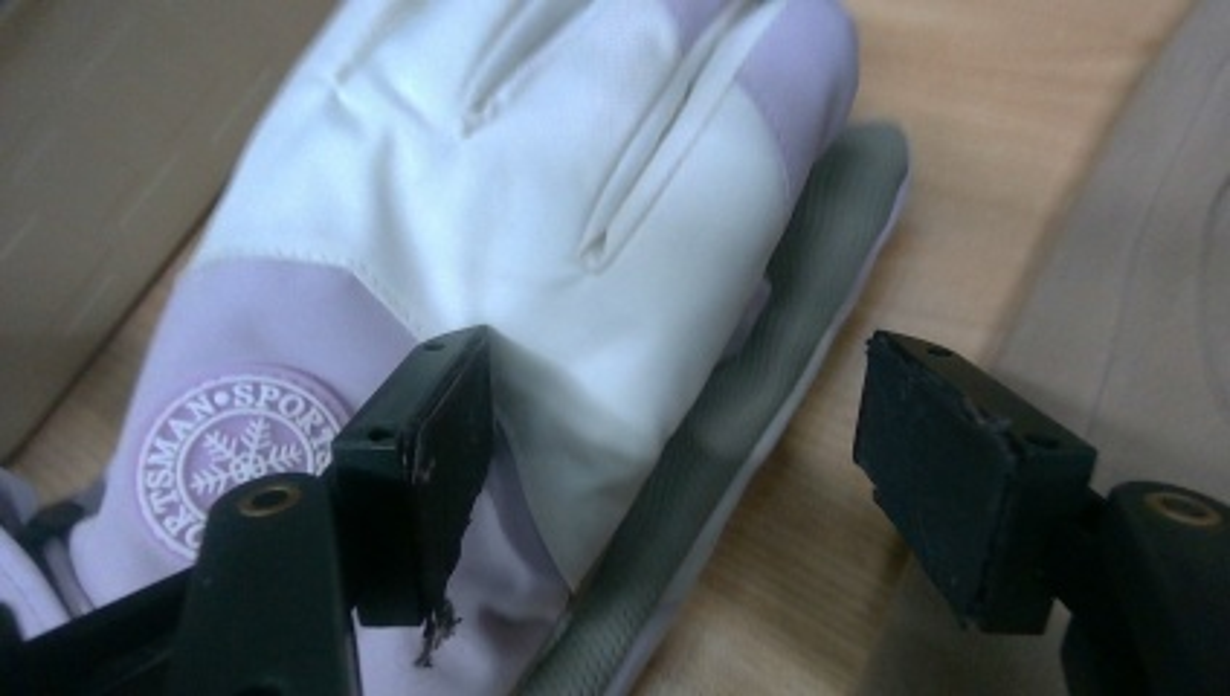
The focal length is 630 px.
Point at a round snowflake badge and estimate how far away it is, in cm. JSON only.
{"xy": [250, 427], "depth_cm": 9.2}
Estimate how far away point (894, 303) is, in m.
0.135
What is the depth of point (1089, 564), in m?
0.062
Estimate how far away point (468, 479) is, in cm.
8.3
